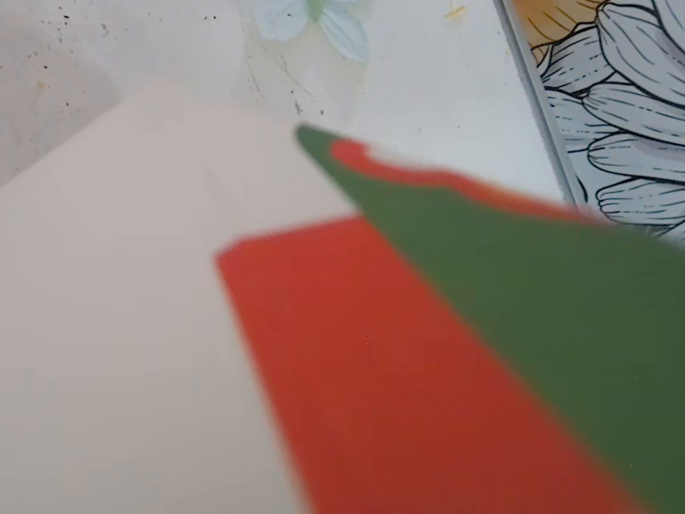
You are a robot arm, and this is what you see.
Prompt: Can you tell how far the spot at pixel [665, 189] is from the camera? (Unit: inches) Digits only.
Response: 20.6

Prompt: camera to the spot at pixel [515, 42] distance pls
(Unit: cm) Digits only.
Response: 47.6

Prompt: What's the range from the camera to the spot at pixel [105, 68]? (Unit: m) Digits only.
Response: 0.255

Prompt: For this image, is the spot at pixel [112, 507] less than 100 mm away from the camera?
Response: Yes

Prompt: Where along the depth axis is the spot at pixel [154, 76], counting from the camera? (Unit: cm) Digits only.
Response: 27.2

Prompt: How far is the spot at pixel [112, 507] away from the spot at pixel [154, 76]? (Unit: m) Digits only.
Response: 0.254

